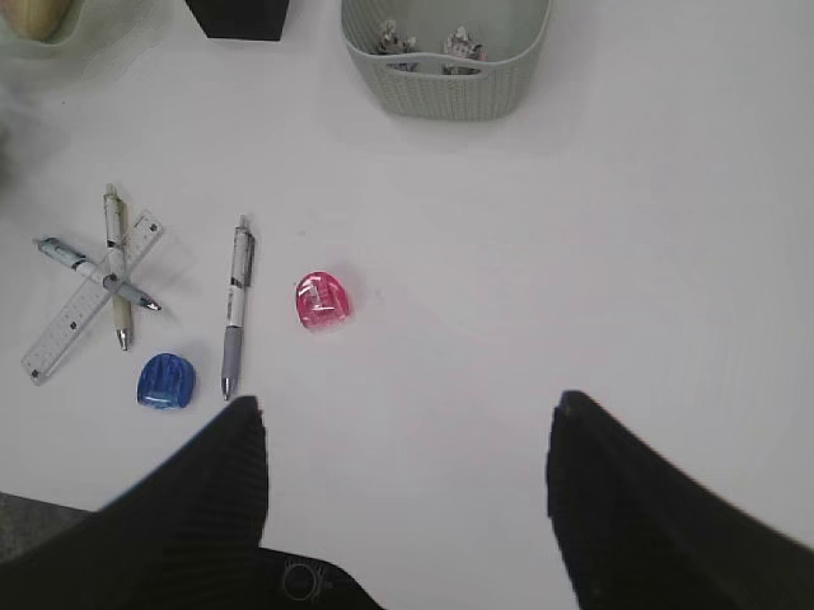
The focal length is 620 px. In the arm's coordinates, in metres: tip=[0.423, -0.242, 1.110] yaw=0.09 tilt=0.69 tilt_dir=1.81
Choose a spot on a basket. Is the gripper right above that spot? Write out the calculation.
Basket: at (445, 79)
Spot straight below the gripper: (454, 433)
Offset right in the picture ≈ 0.004 m
Offset up in the picture ≈ 0.246 m
Picture right, in the arm's axes = (cos(yaw), sin(yaw)) = (cos(0.09), sin(0.09)) = (0.996, 0.090)
Picture up, in the arm's axes = (-sin(yaw), cos(yaw)) = (-0.090, 0.996)
Move = offset right * picture right + offset up * picture up = 0.004 * (0.996, 0.090) + 0.246 * (-0.090, 0.996) = (-0.018, 0.245) m
Target = tip + move = (0.423, -0.242) + (-0.018, 0.245) = (0.405, 0.003) m
Distance to move = sqrt((-0.018)^2 + 0.245^2) = 0.246 m
Lined up (within 0.02 m)? 0.246 >= 0.02, so no
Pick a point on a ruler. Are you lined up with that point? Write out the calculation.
Ruler: at (89, 299)
Spot straight below the gripper: (454, 433)
Offset right in the picture ≈ -0.281 m
Offset up in the picture ≈ 0.108 m
Picture right, in the arm's axes = (cos(yaw), sin(yaw)) = (cos(0.09), sin(0.09)) = (0.996, 0.090)
Picture up, in the arm's axes = (-sin(yaw), cos(yaw)) = (-0.090, 0.996)
Move = offset right * picture right + offset up * picture up = -0.281 * (0.996, 0.090) + 0.108 * (-0.090, 0.996) = (-0.290, 0.082) m
Target = tip + move = (0.423, -0.242) + (-0.290, 0.082) = (0.133, -0.160) m
Distance to move = sqrt((-0.290)^2 + 0.082^2) = 0.301 m
Lined up (within 0.02 m)? 0.301 >= 0.02, so no
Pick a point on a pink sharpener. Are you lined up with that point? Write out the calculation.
Pink sharpener: at (321, 301)
Spot straight below the gripper: (454, 433)
Offset right in the picture ≈ -0.097 m
Offset up in the picture ≈ 0.097 m
Picture right, in the arm's axes = (cos(yaw), sin(yaw)) = (cos(0.09), sin(0.09)) = (0.996, 0.090)
Picture up, in the arm's axes = (-sin(yaw), cos(yaw)) = (-0.090, 0.996)
Move = offset right * picture right + offset up * picture up = -0.097 * (0.996, 0.090) + 0.097 * (-0.090, 0.996) = (-0.105, 0.088) m
Target = tip + move = (0.423, -0.242) + (-0.105, 0.088) = (0.318, -0.154) m
Distance to move = sqrt((-0.105)^2 + 0.088^2) = 0.137 m
Lined up (within 0.02 m)? 0.137 >= 0.02, so no
